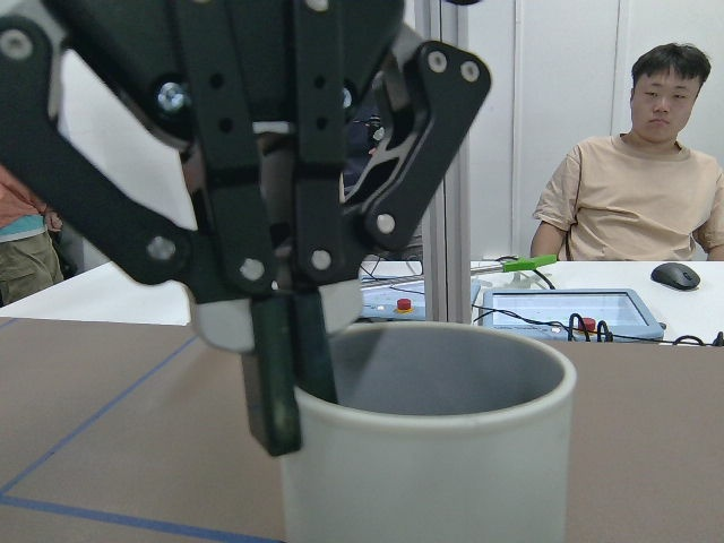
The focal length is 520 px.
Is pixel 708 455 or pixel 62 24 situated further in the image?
pixel 708 455

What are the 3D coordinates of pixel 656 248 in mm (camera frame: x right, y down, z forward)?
(839, -61, 1495)

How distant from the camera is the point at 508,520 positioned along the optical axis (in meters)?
0.122

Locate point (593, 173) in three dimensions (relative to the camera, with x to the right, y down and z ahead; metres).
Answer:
(0.718, -0.300, 1.633)

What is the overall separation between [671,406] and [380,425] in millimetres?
558

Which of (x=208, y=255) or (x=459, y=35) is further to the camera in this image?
(x=459, y=35)

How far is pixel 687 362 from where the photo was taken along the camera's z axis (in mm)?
639

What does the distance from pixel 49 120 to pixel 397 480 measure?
0.339ft

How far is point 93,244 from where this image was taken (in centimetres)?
10.8

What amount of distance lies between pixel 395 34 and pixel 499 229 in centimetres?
255.5

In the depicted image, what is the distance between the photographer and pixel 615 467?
1.560 feet

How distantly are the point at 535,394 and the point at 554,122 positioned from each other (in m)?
2.479

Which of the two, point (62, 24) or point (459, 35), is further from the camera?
point (459, 35)

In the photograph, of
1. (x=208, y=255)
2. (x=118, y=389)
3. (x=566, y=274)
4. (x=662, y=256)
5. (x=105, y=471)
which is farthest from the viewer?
(x=662, y=256)

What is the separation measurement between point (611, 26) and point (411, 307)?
1.888 meters

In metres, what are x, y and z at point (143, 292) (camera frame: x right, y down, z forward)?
(-0.580, 0.060, 1.377)

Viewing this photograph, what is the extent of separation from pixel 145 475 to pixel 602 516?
1.371 ft

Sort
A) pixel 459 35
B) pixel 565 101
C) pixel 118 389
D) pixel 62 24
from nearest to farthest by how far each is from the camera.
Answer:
pixel 62 24 → pixel 459 35 → pixel 118 389 → pixel 565 101

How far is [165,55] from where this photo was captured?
10.8cm

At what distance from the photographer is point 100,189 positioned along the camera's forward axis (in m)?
0.107

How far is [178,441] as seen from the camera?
0.563m

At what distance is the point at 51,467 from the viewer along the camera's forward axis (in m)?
0.537

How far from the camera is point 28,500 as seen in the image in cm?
49.1
